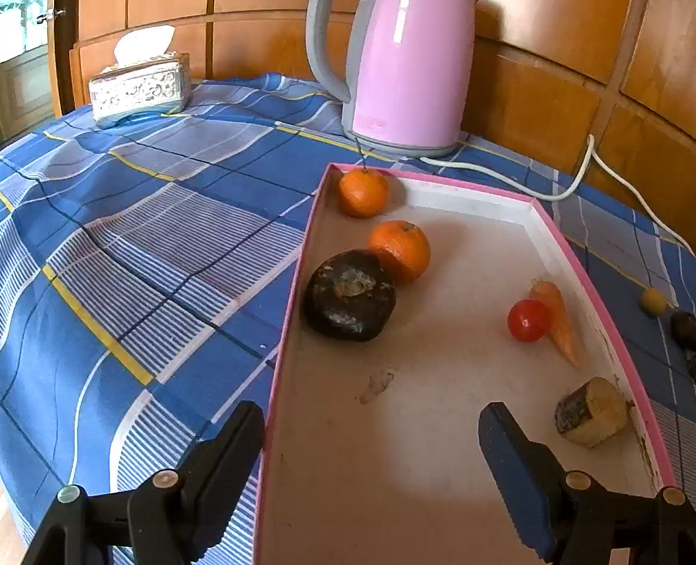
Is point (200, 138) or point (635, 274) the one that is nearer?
point (635, 274)

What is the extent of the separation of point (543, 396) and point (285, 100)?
1.861ft

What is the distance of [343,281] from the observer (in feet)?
0.61

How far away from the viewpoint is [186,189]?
0.31 metres

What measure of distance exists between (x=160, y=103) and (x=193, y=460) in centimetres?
61.2

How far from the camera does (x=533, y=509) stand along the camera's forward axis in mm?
61

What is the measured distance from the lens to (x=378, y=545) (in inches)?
4.46

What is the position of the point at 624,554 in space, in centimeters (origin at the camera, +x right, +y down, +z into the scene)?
(13.6, 13.3, 9.9)

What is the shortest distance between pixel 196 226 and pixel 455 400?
0.734ft

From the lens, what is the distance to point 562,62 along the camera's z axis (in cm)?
38.4

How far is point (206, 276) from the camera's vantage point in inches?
8.68

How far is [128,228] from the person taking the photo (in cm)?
25.7

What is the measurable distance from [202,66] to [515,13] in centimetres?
65.1

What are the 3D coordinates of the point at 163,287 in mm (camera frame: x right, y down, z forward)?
(-118, 2, 209)

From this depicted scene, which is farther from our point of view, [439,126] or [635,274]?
[439,126]

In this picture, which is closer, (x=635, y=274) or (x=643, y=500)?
(x=643, y=500)

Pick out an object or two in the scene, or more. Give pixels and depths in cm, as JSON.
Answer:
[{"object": "carrot", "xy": [557, 319], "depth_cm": 20.0}, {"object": "tissue box", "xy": [140, 85], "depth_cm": 45.8}, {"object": "small yellow fruit", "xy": [655, 301], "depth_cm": 24.5}, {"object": "tomato", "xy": [528, 319], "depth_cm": 18.7}, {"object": "pink-rimmed tray", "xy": [295, 313], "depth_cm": 17.3}, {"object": "pink kettle", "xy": [407, 59], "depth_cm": 32.2}]

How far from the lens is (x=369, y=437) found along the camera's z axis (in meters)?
0.15
